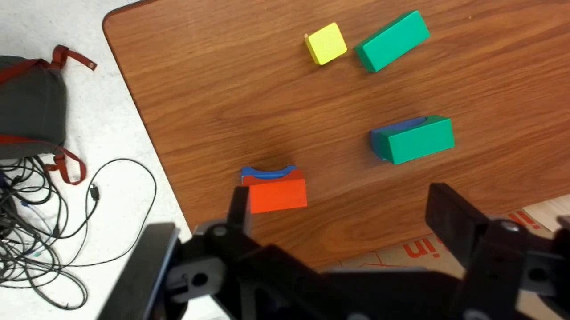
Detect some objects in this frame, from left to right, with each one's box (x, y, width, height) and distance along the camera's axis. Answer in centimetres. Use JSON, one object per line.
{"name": "black cable", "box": [0, 156, 157, 154], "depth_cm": 126.3}
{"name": "gray bag", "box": [0, 45, 96, 139], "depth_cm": 96.7}
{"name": "blue block", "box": [241, 166, 56, 16], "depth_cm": 35.3}
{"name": "red block", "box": [243, 170, 64, 44], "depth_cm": 33.2}
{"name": "yellow block", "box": [305, 23, 42, 42], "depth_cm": 30.5}
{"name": "cardboard box", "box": [329, 209, 233, 111], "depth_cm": 37.9}
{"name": "green block", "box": [354, 11, 76, 61], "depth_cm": 30.9}
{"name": "green block", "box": [370, 116, 85, 48], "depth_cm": 30.4}
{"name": "blue block", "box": [370, 117, 57, 44], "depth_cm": 34.1}

